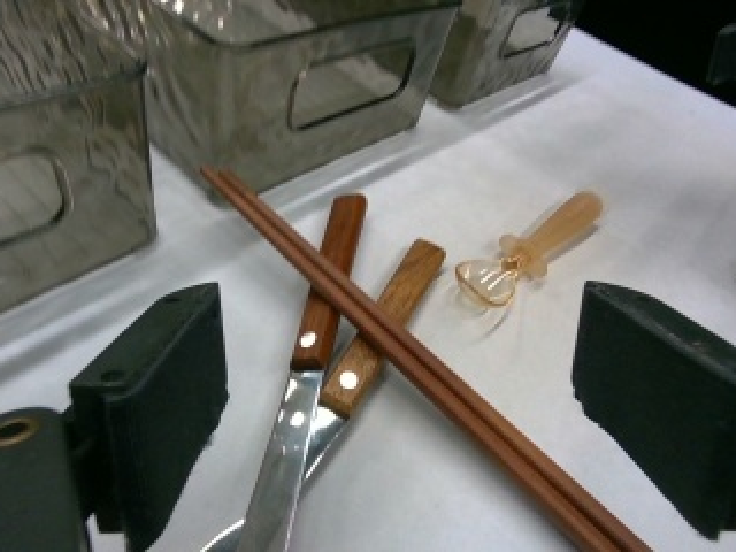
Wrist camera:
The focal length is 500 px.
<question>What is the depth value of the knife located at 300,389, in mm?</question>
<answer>169</answer>
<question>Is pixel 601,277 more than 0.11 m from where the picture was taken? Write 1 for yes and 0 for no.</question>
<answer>1</answer>
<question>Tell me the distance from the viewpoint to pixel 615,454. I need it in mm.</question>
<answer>190</answer>
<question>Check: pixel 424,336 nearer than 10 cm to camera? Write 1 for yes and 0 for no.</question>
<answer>0</answer>
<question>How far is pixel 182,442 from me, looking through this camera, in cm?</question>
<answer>7.6</answer>
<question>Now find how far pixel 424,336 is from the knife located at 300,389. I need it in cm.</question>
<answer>6.2</answer>
